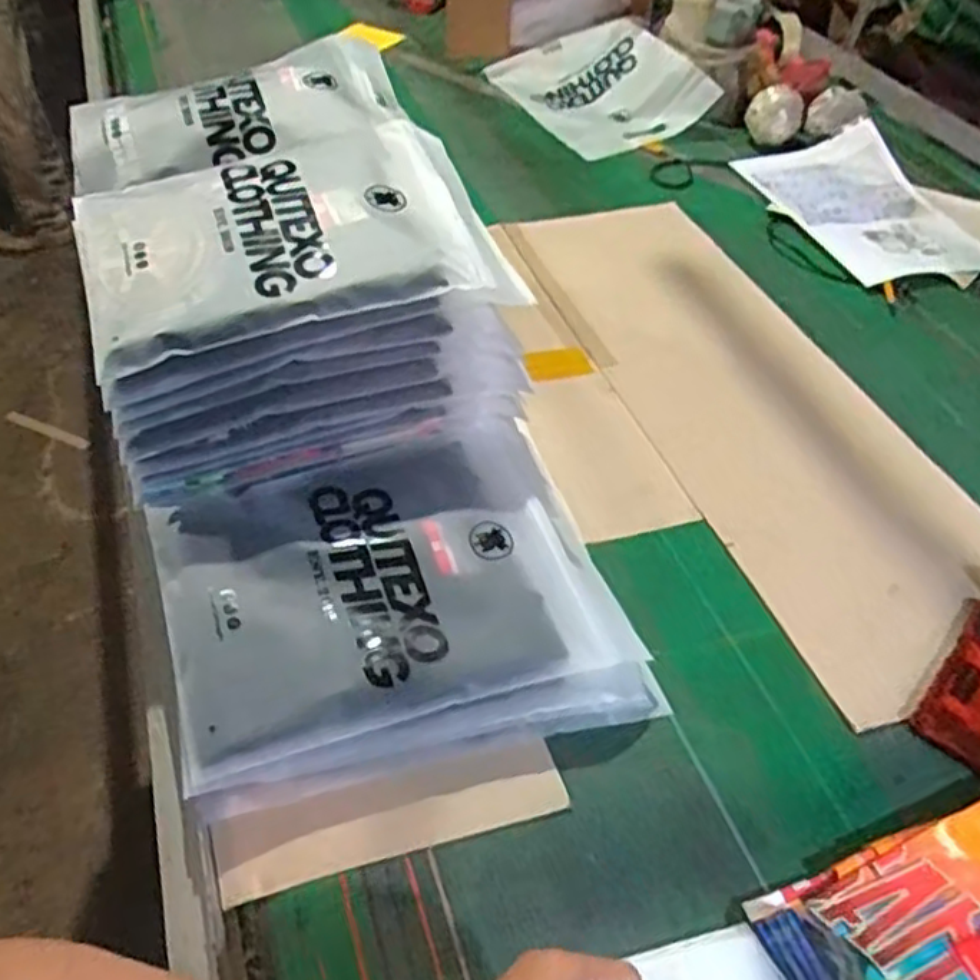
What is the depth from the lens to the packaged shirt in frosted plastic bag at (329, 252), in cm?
72.8
